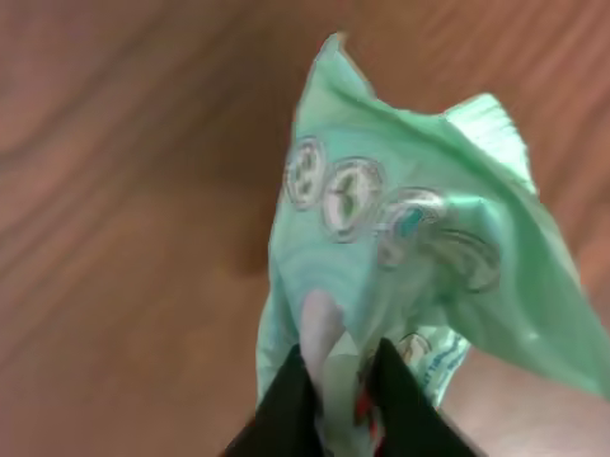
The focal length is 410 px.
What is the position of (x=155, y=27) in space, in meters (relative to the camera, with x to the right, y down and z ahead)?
(-0.077, -0.105, 0.219)

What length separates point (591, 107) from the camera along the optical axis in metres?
0.187

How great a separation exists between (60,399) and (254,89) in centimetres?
18.7

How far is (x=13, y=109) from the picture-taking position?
0.748 feet

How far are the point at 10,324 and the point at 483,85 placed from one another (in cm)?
26.9

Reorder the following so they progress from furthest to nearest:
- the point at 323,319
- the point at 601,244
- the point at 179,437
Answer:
1. the point at 179,437
2. the point at 601,244
3. the point at 323,319

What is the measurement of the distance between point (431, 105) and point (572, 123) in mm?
68

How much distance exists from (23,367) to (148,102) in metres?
0.152

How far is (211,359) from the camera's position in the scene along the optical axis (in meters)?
0.208

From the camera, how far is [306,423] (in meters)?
0.066

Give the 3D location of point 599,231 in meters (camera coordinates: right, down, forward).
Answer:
(0.139, 0.002, 0.184)

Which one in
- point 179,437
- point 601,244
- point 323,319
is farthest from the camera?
point 179,437

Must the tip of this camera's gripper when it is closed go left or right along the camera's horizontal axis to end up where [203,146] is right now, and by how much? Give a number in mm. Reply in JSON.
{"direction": "left", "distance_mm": 57}

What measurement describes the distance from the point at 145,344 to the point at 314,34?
0.178 meters

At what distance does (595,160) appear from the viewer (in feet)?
0.610

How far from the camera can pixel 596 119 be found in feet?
0.611

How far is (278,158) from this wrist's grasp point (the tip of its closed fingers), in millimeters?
133

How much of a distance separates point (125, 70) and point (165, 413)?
0.580 feet

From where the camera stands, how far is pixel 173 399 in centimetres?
21.0

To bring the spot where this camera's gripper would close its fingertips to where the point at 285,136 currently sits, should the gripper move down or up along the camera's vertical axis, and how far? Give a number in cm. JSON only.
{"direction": "up", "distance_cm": 8.0}

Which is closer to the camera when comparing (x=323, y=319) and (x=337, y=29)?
(x=323, y=319)

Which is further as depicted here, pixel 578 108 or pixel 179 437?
pixel 179 437

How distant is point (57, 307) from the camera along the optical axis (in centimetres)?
22.0

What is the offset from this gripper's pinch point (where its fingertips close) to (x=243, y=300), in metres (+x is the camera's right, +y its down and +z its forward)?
(-0.036, 0.001, 0.112)

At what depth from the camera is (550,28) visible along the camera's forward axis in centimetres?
19.1

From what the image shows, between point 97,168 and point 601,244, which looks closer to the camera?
point 601,244

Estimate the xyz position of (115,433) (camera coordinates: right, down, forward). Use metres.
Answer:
(-0.095, 0.104, 0.214)
